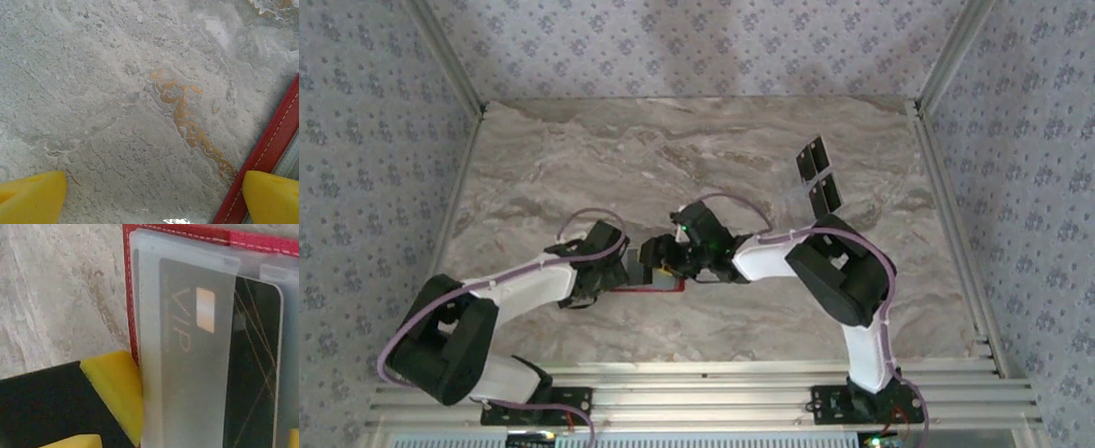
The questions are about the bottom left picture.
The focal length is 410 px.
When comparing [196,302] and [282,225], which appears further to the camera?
[196,302]

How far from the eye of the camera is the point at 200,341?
12.3 cm

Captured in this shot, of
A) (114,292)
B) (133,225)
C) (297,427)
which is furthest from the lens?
(114,292)

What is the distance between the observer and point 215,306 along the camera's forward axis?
4.46 inches

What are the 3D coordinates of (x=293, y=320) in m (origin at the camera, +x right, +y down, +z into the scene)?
(0.033, -0.004, 0.091)

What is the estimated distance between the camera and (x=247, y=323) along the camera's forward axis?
0.103 m

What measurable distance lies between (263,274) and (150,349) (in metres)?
0.065

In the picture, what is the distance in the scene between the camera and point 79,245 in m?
0.217

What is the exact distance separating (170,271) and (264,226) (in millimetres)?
38

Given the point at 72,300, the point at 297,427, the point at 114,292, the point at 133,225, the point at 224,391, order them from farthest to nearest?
the point at 72,300 → the point at 114,292 → the point at 133,225 → the point at 224,391 → the point at 297,427

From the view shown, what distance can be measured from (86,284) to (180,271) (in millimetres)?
99

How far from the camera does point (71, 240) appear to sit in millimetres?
225

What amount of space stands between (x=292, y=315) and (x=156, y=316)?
0.061m

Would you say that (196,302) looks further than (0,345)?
No

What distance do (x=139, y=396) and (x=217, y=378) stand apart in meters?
0.046

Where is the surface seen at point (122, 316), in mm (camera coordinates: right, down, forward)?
(-12, -9, 185)

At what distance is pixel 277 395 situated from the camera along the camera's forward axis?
0.099 m

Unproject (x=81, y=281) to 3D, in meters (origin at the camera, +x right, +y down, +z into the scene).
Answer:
(-0.037, -0.030, 0.222)

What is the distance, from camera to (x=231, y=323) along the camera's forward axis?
109 millimetres

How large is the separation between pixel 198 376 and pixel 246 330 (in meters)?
0.028

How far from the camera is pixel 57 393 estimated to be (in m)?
0.130

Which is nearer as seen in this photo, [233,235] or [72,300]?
[233,235]

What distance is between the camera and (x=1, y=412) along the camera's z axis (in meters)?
0.121
